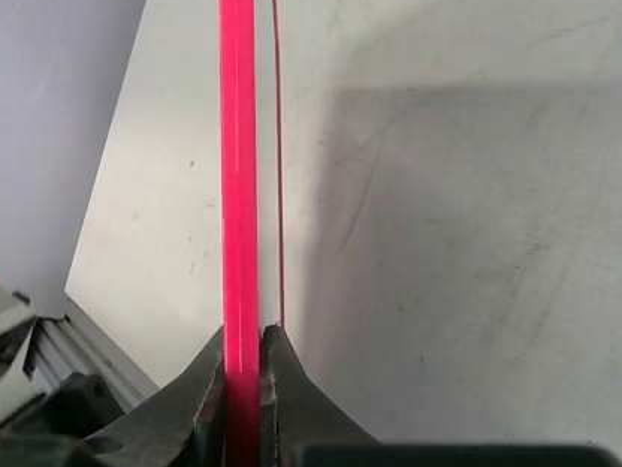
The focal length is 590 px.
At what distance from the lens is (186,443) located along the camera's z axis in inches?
3.03

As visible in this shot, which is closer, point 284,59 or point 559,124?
point 559,124

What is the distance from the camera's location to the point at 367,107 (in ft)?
1.33

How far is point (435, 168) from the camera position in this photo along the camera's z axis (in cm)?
34.8

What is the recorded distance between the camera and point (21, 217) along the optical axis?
2.495 feet

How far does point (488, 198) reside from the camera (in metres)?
0.32

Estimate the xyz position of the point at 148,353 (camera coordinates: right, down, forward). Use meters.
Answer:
(-0.158, 0.117, 0.556)

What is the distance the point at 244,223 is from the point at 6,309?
190 millimetres

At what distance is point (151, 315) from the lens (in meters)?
0.57

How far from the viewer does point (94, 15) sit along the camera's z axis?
0.77 meters

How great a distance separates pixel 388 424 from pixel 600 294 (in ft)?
0.44

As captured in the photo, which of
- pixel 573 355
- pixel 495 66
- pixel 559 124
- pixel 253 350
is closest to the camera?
pixel 253 350

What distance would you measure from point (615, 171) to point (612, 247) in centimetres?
3.5

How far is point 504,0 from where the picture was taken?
34.1cm

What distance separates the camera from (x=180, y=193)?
579 mm

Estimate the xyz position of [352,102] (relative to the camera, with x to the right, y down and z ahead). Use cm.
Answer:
(2.8, -9.0, 41.7)

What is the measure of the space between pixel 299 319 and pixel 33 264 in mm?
529

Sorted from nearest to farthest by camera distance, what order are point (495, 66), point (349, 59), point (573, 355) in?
point (573, 355) < point (495, 66) < point (349, 59)

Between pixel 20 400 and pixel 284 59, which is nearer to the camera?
pixel 20 400

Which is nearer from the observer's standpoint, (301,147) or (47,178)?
(301,147)

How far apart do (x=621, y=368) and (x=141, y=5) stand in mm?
761

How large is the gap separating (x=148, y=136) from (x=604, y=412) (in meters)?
0.55

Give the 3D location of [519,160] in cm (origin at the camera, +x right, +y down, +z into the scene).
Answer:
(10.6, -3.7, 30.9)
